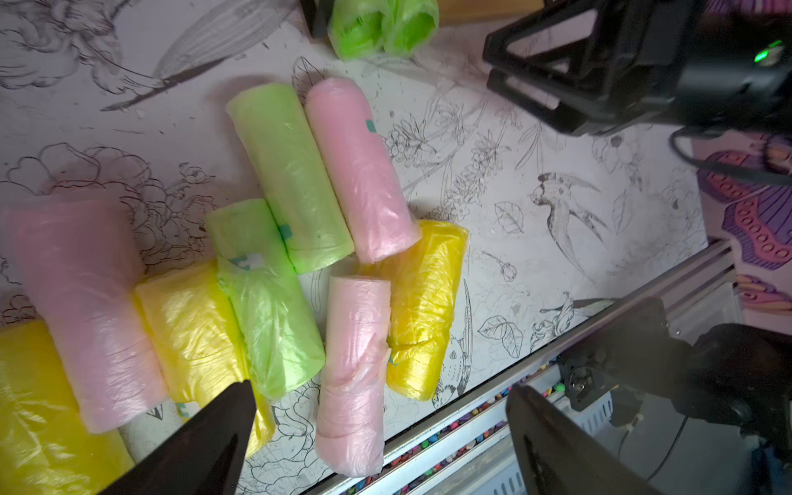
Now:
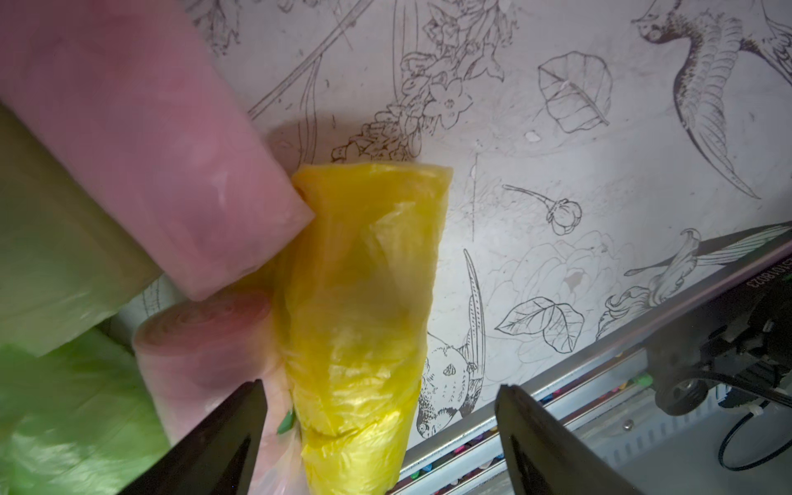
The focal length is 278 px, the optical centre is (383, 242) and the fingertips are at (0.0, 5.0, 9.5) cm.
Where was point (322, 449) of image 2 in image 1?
[406, 352]
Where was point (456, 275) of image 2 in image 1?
[460, 293]
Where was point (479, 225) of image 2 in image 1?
[471, 268]
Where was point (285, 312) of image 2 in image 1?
[400, 279]
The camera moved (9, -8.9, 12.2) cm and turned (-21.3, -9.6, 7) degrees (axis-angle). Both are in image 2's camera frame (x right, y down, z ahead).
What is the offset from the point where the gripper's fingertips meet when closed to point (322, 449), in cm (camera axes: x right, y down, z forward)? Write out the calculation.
Same point in image 1: (406, 352)
Lens distortion: small
With the camera's turn undone = (406, 352) rotated by (21.3, 9.6, -7) degrees = (458, 239)
Shift in y = 239 - 449 = -210 px
Pixels from centre = 239 - 242 = -3 px
Depth = (focal length * move down - pixels from centre * move ahead) / shift = (278 * (-8.9) - (-3) * 12.2) / (-210) = (-2474.2 - (-36.6)) / (-210) = -2437.6 / (-210) = 11.6 cm
Right of the camera: about -2.5 cm
Down from the camera: about 8.1 cm
From the fingertips = (right, down, depth) - fingertips = (-2.5, 8.1, 11.6) - (0.0, 5.0, 9.5) = (-2.5, 3.1, 2.1) cm
If I closed now, would that point be between the fingertips? no
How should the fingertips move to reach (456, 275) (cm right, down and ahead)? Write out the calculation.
Same point in image 1: (460, 293)
Lens distortion: small
With the camera's turn undone = (460, 293) rotated by (21.3, 9.6, -7) degrees = (514, 175)
Shift in y = 175 - 275 = -100 px
Pixels from centre = 175 - 242 = -67 px
Depth = (focal length * move down - pixels from centre * move ahead) / shift = (278 * (-8.9) - (-67) * 12.2) / (-100) = (-2474.2 - (-817.4)) / (-100) = -1656.8 / (-100) = 16.6 cm
Right of the camera: about 4.3 cm
Down from the camera: about 1.8 cm
From the fingertips = (right, down, depth) - fingertips = (4.3, 1.8, 16.6) - (0.0, 5.0, 9.5) = (4.3, -3.2, 7.1) cm
If I closed now, would that point be between the fingertips? no
